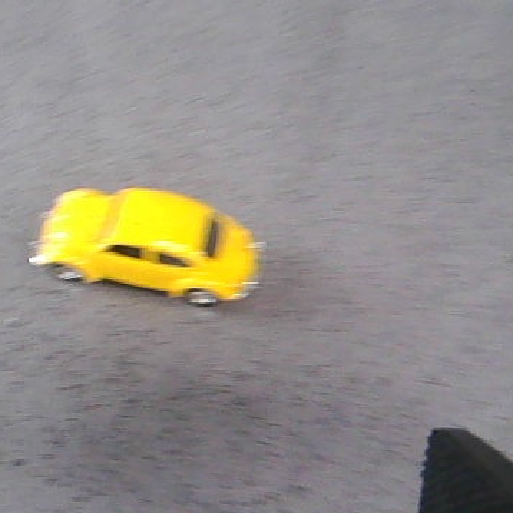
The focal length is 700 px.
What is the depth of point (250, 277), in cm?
35.0
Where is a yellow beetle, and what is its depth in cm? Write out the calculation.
Pixel: (136, 235)
Opposite edges: (141, 285), (158, 191)
Size in the image = √((158 - 141)² + (285 - 191)²) = 96 px
True size ≈ 4.7 cm
Depth = focal length × true size / size in the image = 700 × 4.7 / 96 = 34.3 cm
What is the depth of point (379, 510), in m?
0.304
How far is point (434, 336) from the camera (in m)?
0.351
